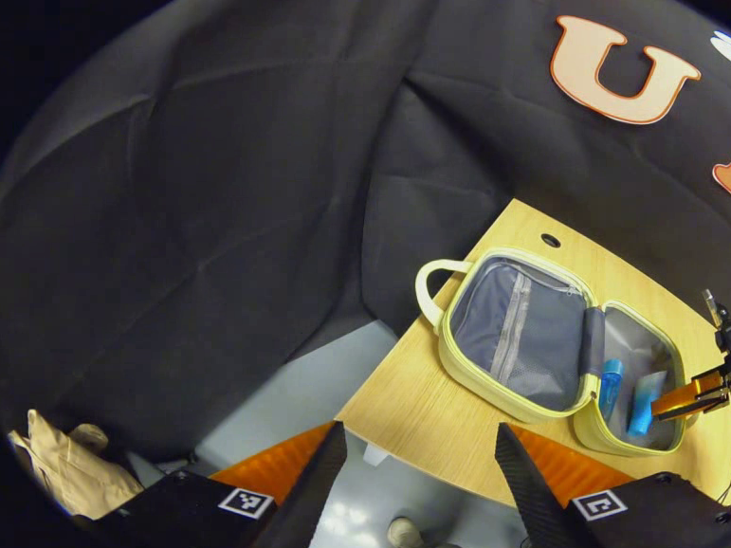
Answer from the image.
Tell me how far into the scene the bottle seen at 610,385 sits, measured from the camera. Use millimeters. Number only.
281

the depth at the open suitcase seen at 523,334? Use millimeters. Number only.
381

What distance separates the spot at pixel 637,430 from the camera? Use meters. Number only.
0.230

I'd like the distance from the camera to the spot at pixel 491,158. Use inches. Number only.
27.5

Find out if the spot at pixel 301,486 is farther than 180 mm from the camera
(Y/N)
N

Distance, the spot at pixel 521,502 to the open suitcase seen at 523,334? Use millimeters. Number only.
350

